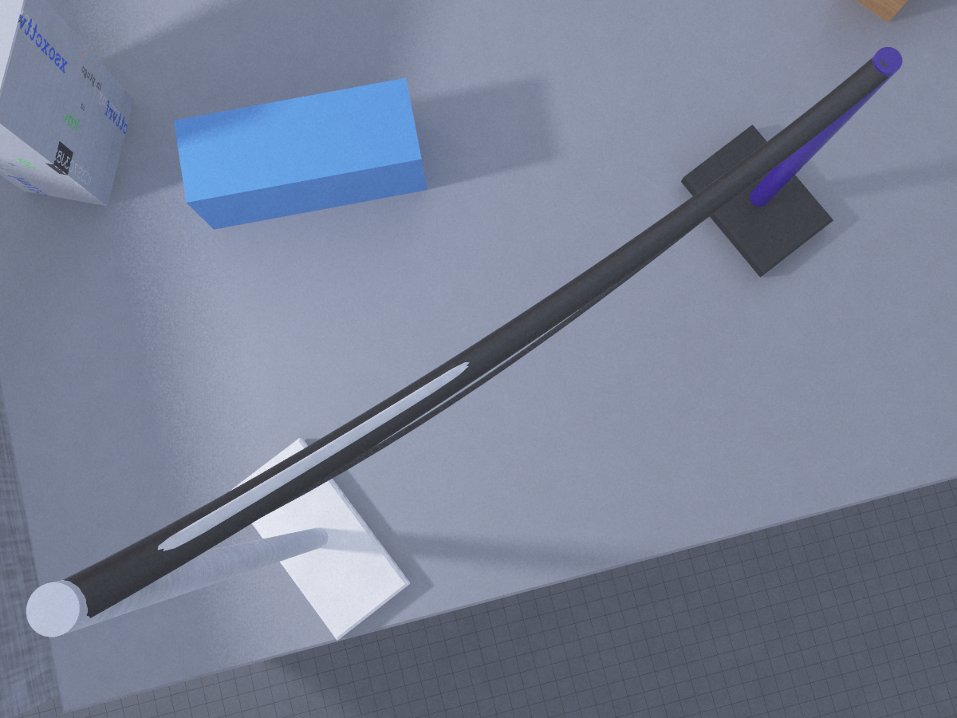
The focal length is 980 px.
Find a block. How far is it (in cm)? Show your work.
Pixel: (301, 155)
Edges: (183, 176), (416, 134)
Span in the image = √((416 - 183)² + (176 - 134)²) = 237 px
Physical span ≈ 16.1 cm
Depth = focal length · physical span / span in the image = 980 · 16.1 / 237 = 66.6 cm
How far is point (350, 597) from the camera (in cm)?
67.7
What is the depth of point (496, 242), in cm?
72.7
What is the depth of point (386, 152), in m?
0.665
